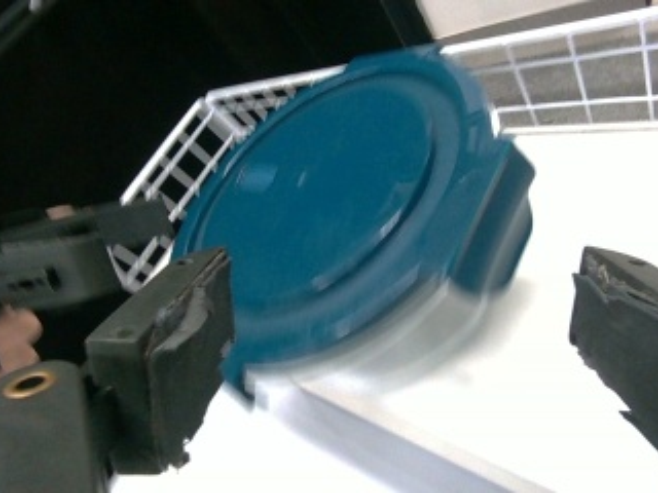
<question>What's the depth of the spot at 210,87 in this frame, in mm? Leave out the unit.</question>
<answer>1328</answer>
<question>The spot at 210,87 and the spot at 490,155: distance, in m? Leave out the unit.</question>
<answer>1.334</answer>
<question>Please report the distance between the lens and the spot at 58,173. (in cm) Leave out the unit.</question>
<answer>109.1</answer>
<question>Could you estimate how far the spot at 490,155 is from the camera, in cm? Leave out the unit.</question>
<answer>12.9</answer>
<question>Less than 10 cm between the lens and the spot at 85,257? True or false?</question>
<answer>false</answer>
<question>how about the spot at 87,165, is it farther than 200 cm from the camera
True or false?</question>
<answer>false</answer>
